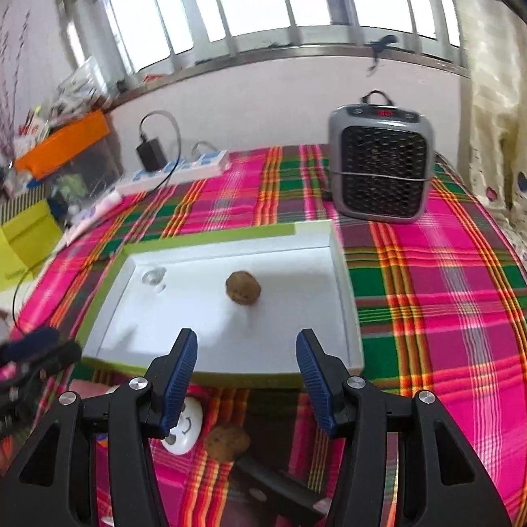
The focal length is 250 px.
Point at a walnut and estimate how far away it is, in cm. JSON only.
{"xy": [243, 287], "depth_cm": 20.6}
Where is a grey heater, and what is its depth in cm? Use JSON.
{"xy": [382, 162], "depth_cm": 20.1}
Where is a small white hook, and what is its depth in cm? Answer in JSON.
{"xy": [154, 277], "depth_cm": 25.5}
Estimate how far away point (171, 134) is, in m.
0.54
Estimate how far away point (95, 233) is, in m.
0.40
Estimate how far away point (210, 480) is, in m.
0.13
